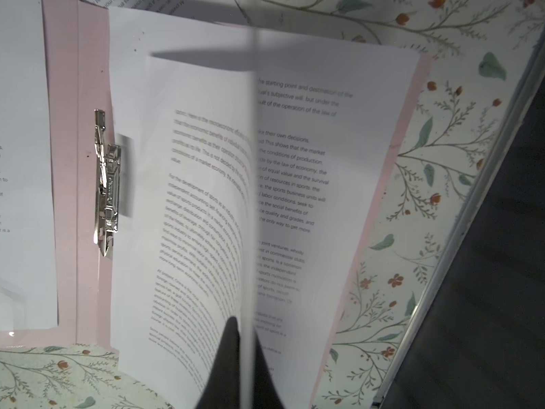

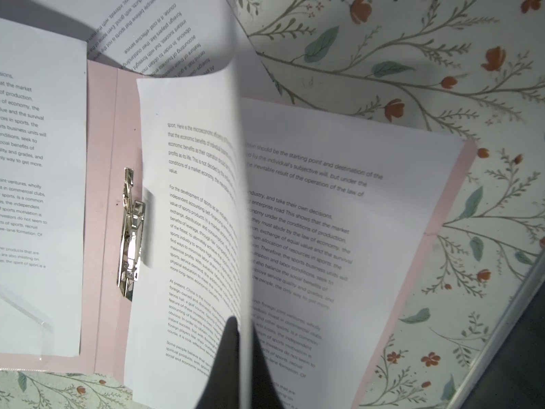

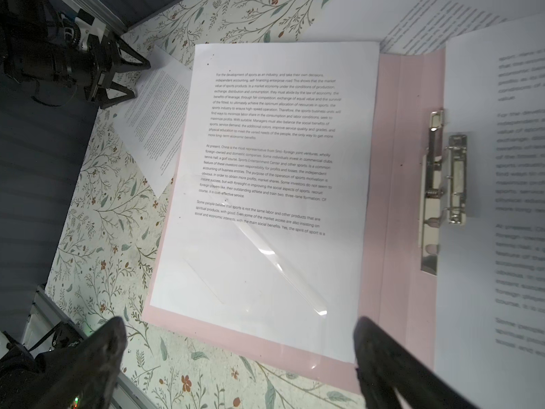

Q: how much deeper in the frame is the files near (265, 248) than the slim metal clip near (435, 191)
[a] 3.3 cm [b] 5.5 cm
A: [b]
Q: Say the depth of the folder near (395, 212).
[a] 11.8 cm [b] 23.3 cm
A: [b]
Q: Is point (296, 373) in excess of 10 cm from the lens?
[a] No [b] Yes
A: [b]
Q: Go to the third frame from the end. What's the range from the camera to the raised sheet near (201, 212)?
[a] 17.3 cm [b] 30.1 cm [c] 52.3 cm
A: [a]
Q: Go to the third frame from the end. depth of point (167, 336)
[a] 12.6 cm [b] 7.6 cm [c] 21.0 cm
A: [c]
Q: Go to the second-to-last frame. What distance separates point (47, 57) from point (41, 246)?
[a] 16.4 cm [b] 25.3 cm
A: [a]
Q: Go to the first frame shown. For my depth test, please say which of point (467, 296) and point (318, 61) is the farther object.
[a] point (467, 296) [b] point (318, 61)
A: [a]
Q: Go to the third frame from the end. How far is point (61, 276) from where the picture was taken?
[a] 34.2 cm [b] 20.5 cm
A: [b]
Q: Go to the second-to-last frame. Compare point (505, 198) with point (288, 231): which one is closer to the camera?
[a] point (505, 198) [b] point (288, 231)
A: [b]
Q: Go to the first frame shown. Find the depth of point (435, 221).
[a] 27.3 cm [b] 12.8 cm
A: [a]
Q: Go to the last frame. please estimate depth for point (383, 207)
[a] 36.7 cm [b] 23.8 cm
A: [b]
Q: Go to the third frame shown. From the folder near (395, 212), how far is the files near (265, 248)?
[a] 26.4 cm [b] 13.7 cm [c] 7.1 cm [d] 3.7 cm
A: [b]
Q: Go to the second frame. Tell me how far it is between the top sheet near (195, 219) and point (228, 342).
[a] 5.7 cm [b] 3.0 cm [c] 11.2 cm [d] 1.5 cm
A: [c]
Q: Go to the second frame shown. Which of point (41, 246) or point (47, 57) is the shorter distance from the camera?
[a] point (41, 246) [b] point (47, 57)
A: [b]
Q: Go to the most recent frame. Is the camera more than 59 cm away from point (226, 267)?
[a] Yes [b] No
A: [b]
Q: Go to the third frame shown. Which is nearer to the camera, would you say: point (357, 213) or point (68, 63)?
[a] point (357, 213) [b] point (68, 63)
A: [a]
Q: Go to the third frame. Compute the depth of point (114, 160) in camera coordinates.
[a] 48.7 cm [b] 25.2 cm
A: [a]
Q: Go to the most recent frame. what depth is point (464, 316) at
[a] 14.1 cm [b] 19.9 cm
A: [b]
